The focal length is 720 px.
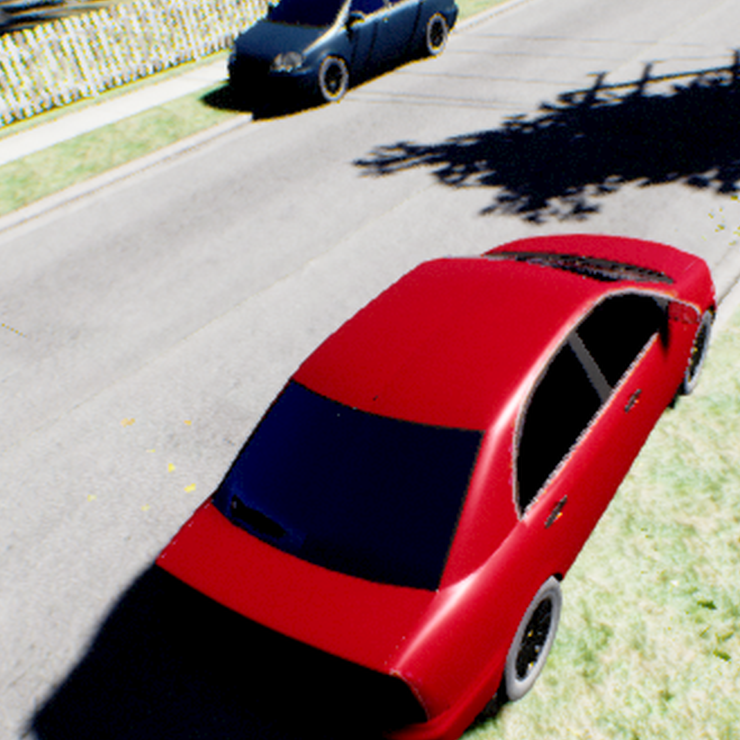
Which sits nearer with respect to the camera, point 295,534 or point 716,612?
point 295,534

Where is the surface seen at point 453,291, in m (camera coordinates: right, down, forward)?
(0.53, -0.46, 4.49)

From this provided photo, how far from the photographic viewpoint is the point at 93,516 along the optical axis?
5.77 m

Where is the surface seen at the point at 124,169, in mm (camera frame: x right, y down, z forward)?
(-3548, -2877, 11625)

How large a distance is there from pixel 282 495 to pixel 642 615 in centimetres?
231

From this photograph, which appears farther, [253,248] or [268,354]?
[253,248]

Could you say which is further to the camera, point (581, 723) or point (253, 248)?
point (253, 248)

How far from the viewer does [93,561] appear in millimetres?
5380

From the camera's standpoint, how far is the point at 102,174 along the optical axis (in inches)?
455

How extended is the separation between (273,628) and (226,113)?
11555 mm

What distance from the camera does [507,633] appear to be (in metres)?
3.36

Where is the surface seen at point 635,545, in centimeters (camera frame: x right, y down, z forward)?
(179, 119, 456)

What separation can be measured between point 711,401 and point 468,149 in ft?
21.2

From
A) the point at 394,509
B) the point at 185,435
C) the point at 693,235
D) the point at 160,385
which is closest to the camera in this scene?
the point at 394,509

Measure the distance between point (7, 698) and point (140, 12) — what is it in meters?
14.3

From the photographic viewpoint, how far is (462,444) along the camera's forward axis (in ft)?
11.4

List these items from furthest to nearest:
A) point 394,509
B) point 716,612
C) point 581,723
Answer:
point 716,612 → point 581,723 → point 394,509

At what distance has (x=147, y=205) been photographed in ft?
35.0

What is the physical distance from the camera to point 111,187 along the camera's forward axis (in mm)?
11407

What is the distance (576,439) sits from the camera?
3898 millimetres

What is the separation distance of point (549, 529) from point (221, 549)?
1683mm

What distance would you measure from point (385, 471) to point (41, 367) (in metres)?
5.27

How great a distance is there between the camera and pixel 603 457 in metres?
4.04
